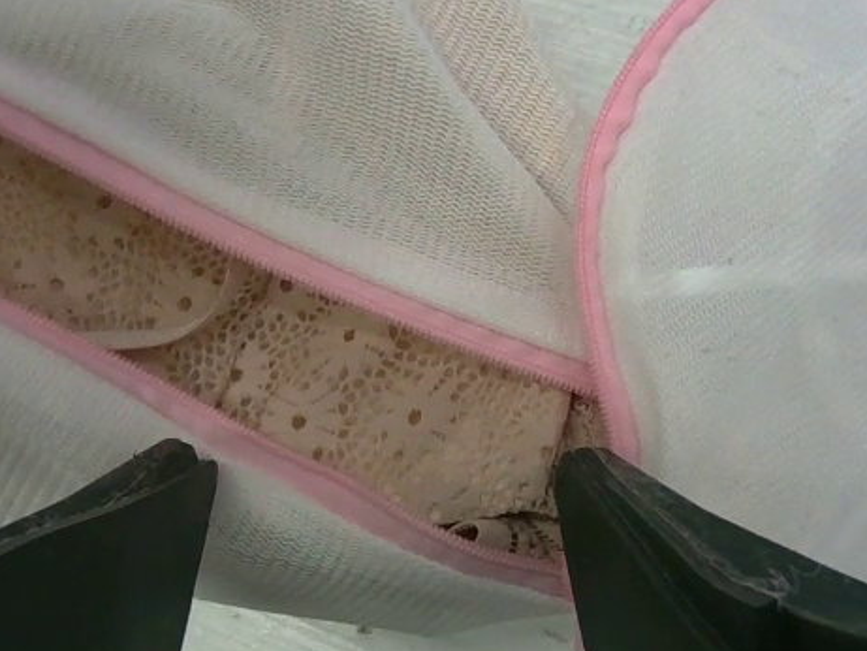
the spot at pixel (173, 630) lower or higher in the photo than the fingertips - lower
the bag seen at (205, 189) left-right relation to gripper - left
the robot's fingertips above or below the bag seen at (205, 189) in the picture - below
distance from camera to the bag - 139 mm
